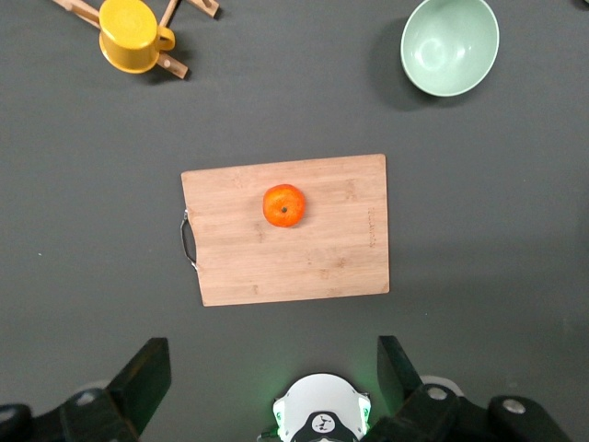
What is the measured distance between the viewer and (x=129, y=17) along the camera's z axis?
0.44m

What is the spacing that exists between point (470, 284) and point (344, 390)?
30.5 cm

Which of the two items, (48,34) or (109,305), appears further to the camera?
(109,305)

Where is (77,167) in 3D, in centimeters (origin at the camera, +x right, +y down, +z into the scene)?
(-36.6, -9.6, 59.0)

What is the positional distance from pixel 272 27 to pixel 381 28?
0.16 meters

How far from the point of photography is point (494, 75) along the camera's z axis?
1.797 ft

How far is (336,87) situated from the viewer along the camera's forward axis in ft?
1.82

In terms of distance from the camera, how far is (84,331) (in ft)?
2.18

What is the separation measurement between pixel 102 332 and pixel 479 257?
69.9 cm

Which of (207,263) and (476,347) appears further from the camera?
(476,347)

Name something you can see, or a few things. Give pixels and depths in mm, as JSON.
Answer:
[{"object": "board", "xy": [284, 259], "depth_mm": 611}]

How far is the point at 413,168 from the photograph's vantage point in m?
0.58

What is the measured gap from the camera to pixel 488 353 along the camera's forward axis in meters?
0.66

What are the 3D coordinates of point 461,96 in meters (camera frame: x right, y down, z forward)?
(0.258, -0.202, 0.555)

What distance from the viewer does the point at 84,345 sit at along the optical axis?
0.67 metres

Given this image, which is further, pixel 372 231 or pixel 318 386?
pixel 318 386

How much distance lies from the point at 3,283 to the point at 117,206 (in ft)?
0.87

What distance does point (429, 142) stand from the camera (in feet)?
1.88
